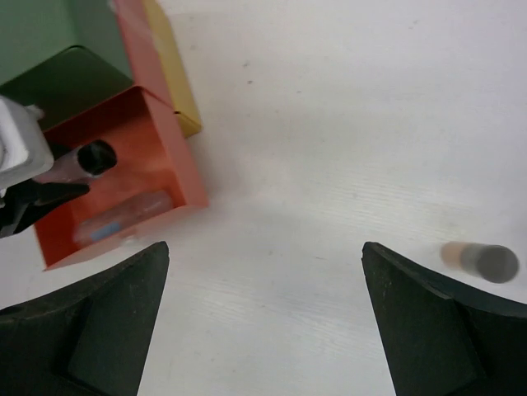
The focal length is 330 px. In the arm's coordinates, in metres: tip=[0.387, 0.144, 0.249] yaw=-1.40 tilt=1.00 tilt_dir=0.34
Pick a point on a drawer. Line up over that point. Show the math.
Drawer: at (134, 121)
Spot straight below the gripper: (321, 247)
Offset right in the picture ≈ -0.213 m
Offset up in the picture ≈ 0.154 m
Picture right, in the arm's axes = (cos(yaw), sin(yaw)) = (cos(-1.40), sin(-1.40)) = (0.170, -0.985)
Picture up, in the arm's axes = (-sin(yaw), cos(yaw)) = (0.985, 0.170)
Move = offset right × picture right + offset up × picture up = -0.213 × (0.170, -0.985) + 0.154 × (0.985, 0.170) = (0.115, 0.236) m
New position = tip + move = (0.387, 0.144) + (0.115, 0.236) = (0.502, 0.380) m
Distance to move = √(0.115² + 0.236²) = 0.263 m
Lined up to begin with (within 0.02 m)? 0.263 ≥ 0.02, so no
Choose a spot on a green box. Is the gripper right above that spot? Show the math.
Green box: at (64, 63)
Spot straight below the gripper: (321, 247)
Offset right in the picture ≈ -0.181 m
Offset up in the picture ≈ 0.151 m
Picture right, in the arm's axes = (cos(yaw), sin(yaw)) = (cos(-1.40), sin(-1.40)) = (0.170, -0.985)
Picture up, in the arm's axes = (-sin(yaw), cos(yaw)) = (0.985, 0.170)
Move = offset right × picture right + offset up × picture up = -0.181 × (0.170, -0.985) + 0.151 × (0.985, 0.170) = (0.118, 0.204) m
New position = tip + move = (0.387, 0.144) + (0.118, 0.204) = (0.505, 0.348) m
Distance to move = √(0.118² + 0.204²) = 0.236 m
Lined up (within 0.02 m)? 0.236 ≥ 0.02, so no
